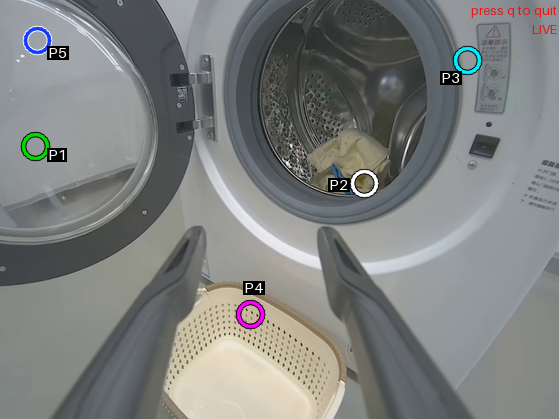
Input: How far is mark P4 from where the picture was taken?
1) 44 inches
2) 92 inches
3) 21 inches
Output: 3
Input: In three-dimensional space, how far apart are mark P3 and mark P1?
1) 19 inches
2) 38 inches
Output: 1
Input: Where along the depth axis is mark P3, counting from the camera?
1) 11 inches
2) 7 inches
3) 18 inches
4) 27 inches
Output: 1
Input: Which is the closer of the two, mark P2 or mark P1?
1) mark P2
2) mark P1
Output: 2
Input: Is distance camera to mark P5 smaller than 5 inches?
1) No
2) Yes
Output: 1
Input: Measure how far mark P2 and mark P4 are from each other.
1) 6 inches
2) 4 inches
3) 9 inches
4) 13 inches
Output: 4
